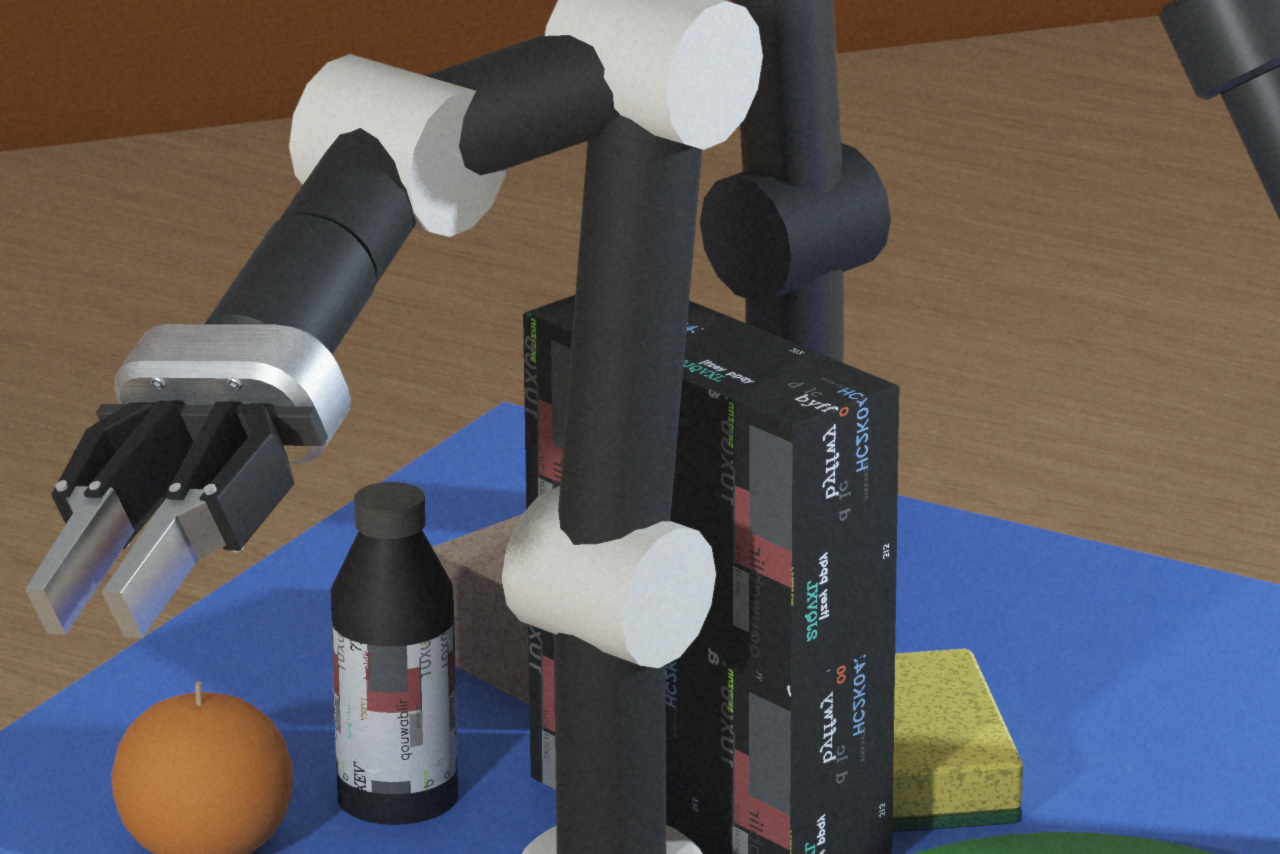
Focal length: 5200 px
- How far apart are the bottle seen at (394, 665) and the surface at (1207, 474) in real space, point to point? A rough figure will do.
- Just about 2.4 meters.
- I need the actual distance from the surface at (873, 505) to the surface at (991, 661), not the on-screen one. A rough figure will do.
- That's roughly 0.3 meters.
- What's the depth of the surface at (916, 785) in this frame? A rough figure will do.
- Depth: 2.2 meters.
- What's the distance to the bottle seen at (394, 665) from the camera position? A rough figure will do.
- Approximately 2.2 meters.
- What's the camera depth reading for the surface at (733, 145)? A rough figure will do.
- It's about 5.2 meters away.
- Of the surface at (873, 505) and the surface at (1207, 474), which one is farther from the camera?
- The surface at (1207, 474) lies farther out.
